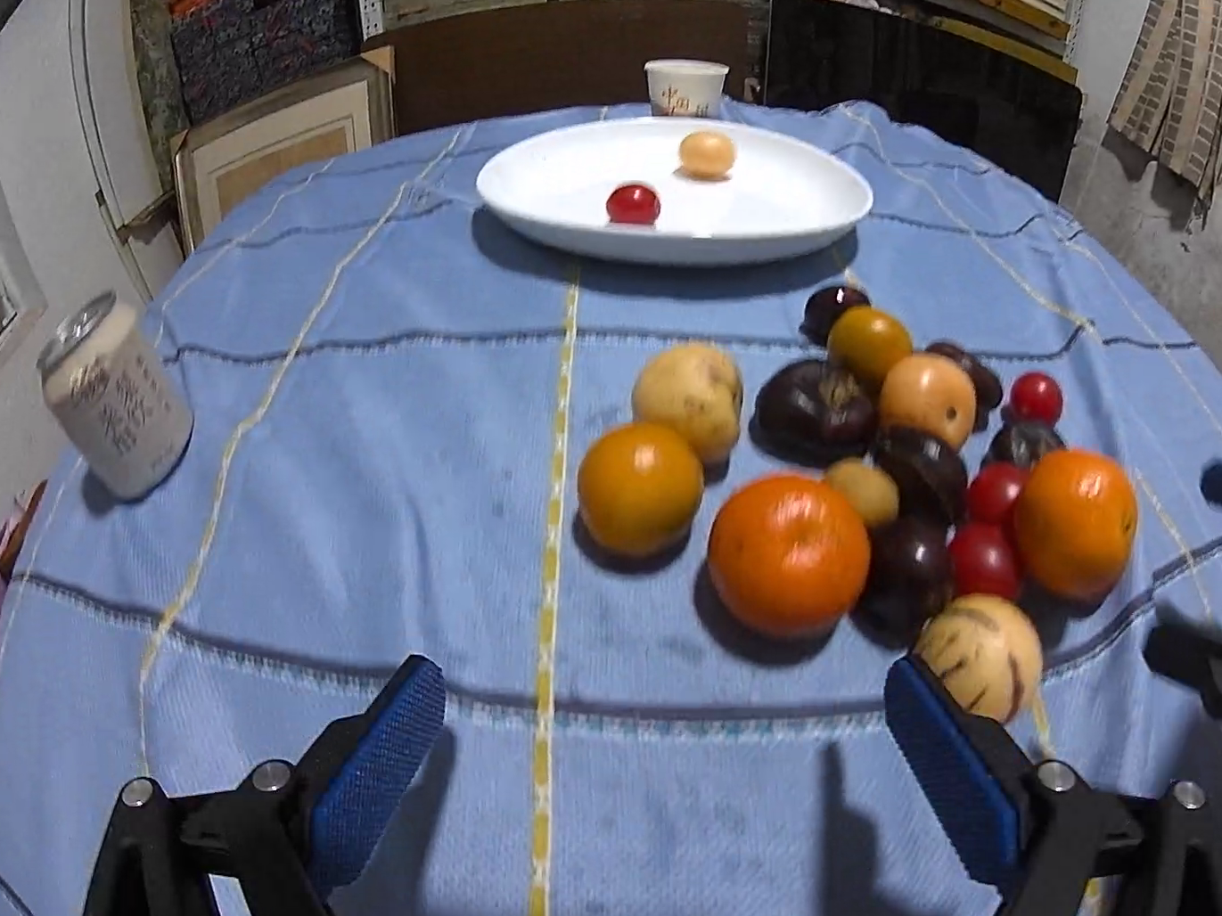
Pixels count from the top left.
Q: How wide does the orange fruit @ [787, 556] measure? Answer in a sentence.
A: I'd estimate 45 mm.
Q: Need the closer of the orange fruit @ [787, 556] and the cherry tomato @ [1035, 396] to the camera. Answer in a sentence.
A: The orange fruit is closer.
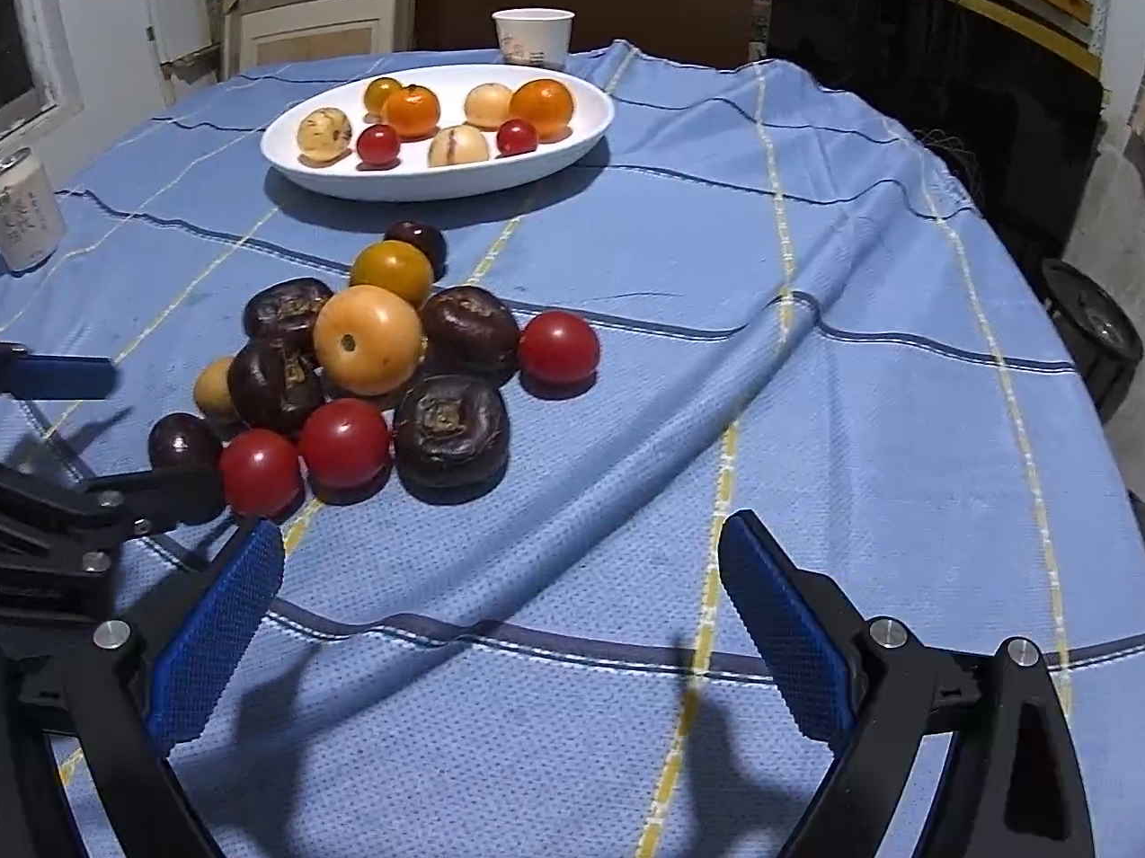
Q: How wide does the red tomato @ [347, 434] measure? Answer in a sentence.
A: I'd estimate 31 mm.
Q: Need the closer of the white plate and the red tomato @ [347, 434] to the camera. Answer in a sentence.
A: The red tomato is closer.
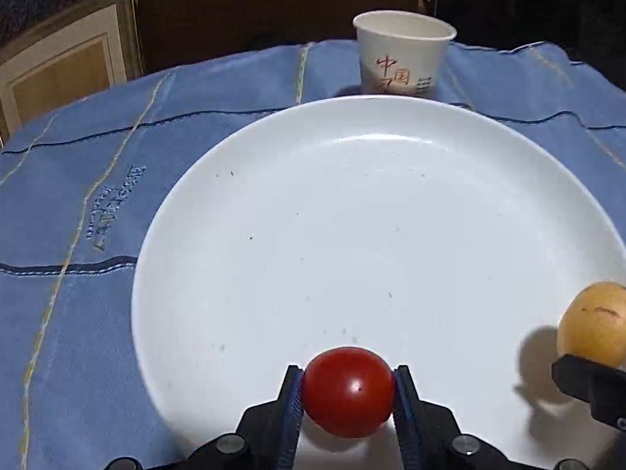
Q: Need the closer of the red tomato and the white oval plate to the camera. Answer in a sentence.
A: The red tomato is closer.
